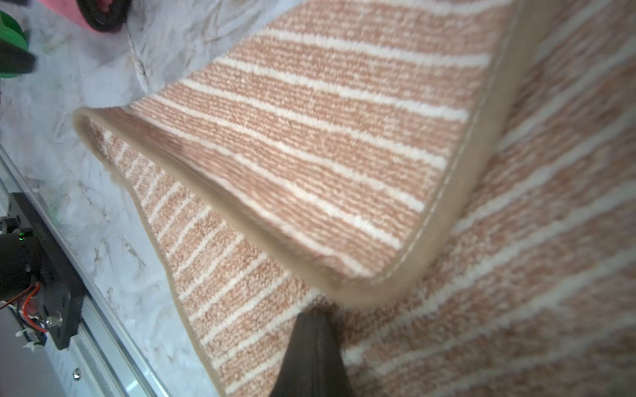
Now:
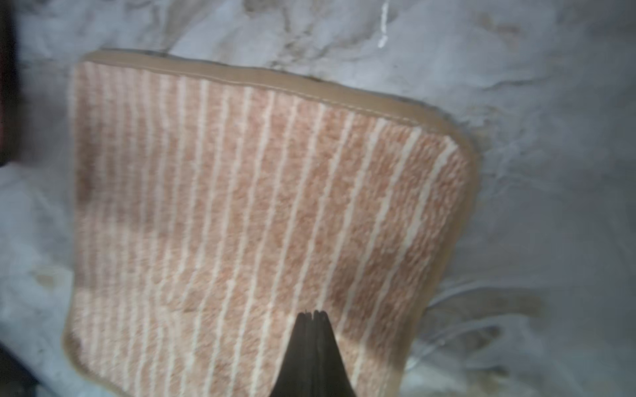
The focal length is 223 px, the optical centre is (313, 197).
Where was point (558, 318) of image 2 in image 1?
out of view
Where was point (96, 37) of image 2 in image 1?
out of view
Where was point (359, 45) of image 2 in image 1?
out of view
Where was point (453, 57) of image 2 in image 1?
out of view
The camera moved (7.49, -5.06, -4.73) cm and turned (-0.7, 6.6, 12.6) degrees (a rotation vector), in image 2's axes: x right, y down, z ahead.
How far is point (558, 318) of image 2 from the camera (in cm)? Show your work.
In image 1: out of view, so can't triangulate
Depth ≈ 8.3 cm
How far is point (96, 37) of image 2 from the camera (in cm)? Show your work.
In image 1: out of view, so can't triangulate
Depth ≈ 14.7 cm
